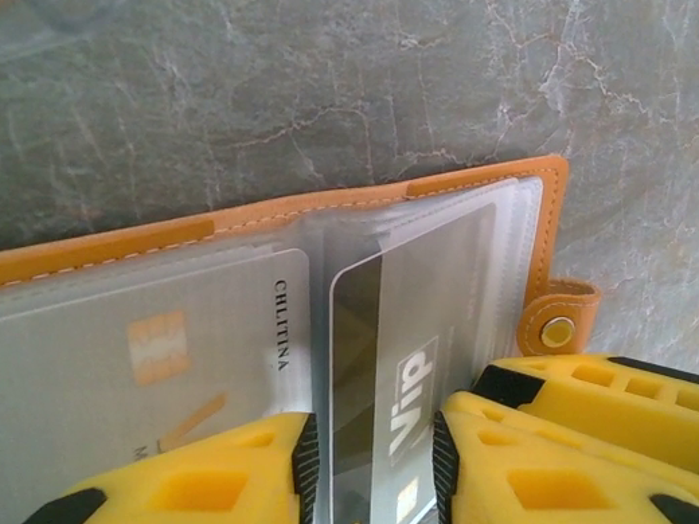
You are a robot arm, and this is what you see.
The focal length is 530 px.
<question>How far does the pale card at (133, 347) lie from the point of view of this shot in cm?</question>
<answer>8.1</answer>
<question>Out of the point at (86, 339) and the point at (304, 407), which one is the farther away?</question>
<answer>point at (304, 407)</answer>
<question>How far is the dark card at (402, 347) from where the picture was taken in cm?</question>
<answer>11.6</answer>
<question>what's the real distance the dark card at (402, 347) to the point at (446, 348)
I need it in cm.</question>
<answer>2.0</answer>
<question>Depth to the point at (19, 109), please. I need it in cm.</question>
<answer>7.1</answer>
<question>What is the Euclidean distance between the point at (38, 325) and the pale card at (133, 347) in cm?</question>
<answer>1.4</answer>
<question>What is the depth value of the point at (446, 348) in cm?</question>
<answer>13.2</answer>
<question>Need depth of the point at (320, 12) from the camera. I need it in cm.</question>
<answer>9.2</answer>
